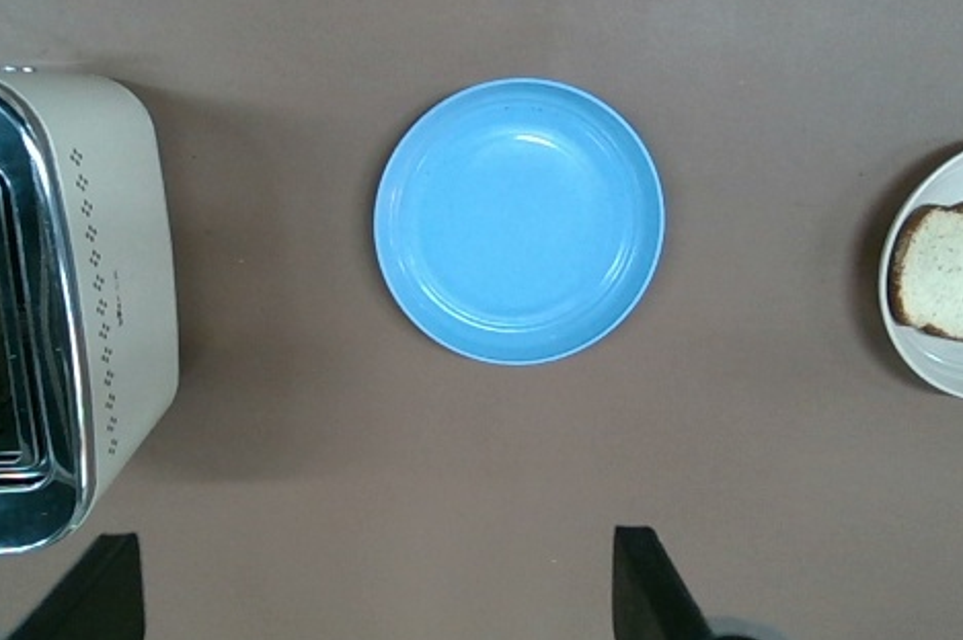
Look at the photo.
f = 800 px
1. Turned upside down, would this picture show the toaster on the gripper's right?
yes
2. Is the gripper's right side, from the camera's view, the side facing the toaster?
no
